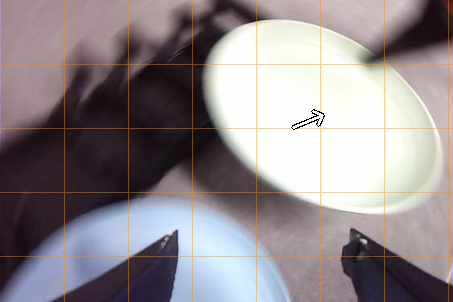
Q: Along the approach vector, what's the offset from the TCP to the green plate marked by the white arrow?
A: 22.4 centimeters
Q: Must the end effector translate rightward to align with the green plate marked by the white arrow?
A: Yes
